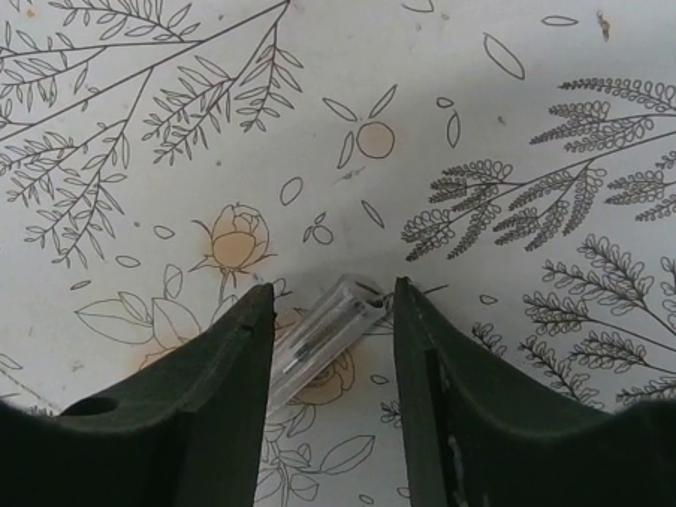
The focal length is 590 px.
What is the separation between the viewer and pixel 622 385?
0.483ft

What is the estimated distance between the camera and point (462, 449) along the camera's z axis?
70 mm

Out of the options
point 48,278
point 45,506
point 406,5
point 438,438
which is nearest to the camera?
point 45,506

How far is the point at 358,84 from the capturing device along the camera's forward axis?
0.14 m

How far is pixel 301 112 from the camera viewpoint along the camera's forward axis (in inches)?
5.65

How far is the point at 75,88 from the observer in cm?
15.5

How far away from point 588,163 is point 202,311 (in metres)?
0.11

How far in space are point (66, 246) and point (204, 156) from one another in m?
0.05

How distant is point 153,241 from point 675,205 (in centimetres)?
13.2

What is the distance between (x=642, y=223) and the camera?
13.4 centimetres

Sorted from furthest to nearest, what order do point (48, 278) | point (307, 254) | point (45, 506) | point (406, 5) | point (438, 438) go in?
point (48, 278), point (307, 254), point (406, 5), point (438, 438), point (45, 506)

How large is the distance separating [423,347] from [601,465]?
0.06 meters

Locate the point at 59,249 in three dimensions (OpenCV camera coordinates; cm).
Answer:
(-8.2, -0.1, 17.2)

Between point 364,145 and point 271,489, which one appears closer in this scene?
point 364,145

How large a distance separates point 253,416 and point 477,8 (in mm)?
99

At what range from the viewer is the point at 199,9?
0.463 ft

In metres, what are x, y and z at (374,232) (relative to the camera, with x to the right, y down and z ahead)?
(0.009, -0.005, 0.149)

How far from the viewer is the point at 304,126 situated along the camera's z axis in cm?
14.4

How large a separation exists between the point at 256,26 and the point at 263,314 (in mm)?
69

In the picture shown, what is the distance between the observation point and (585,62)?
0.13 meters

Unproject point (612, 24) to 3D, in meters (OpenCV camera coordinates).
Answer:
(0.059, -0.049, 0.122)

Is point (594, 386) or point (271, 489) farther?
point (271, 489)
